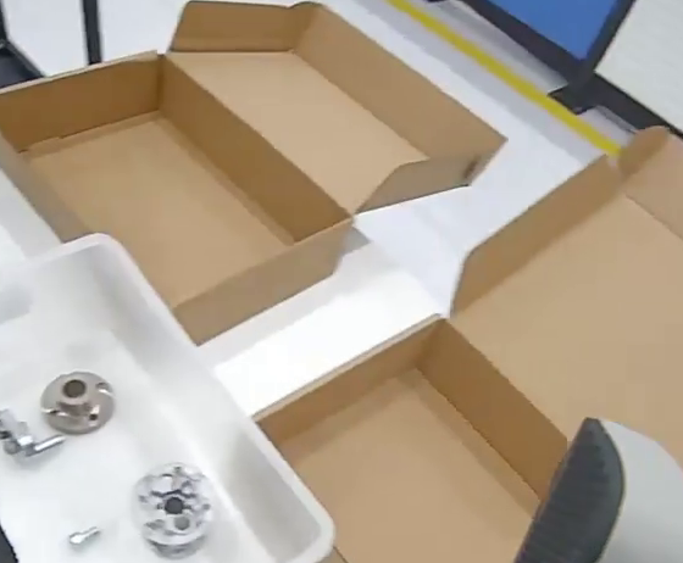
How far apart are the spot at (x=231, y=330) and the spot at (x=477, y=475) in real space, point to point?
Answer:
around 24.2 cm
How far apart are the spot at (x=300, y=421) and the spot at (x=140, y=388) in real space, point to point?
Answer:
around 13.2 cm
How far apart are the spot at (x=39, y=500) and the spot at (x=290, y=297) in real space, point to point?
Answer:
around 27.3 cm
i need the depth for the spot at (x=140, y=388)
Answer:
around 45.3 cm
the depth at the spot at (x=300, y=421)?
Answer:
around 44.3 cm
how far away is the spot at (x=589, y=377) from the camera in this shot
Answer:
around 46.5 cm
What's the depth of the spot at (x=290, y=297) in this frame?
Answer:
around 55.0 cm
